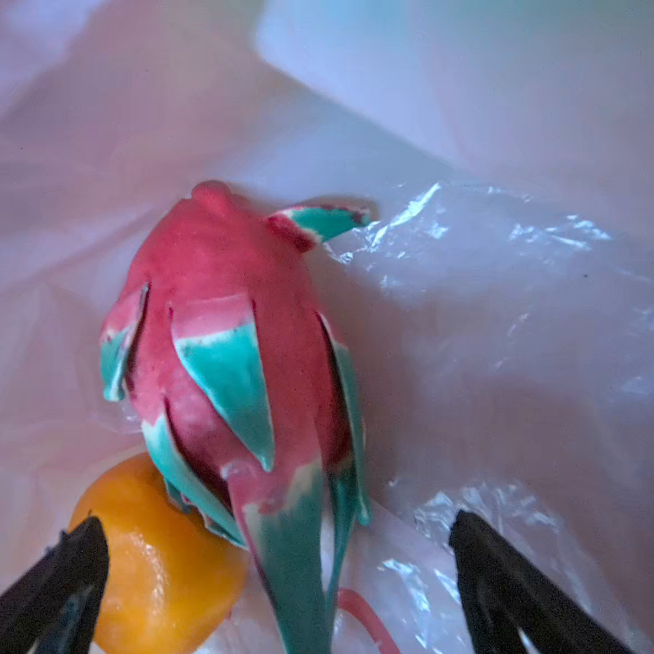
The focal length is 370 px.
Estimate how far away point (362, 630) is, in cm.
13.8
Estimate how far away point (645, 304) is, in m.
0.123
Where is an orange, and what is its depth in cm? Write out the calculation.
Position in the image: (177, 572)
Edges: (77, 505), (208, 634)
Apparent span = sqrt((208 - 77)^2 + (634 - 505)^2) = 184 px
Real span ≈ 6.4 cm
Distance from the camera = focal length * real span / apparent span = 370 * 6.4 / 184 = 12.9 cm
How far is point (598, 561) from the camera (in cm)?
11.2
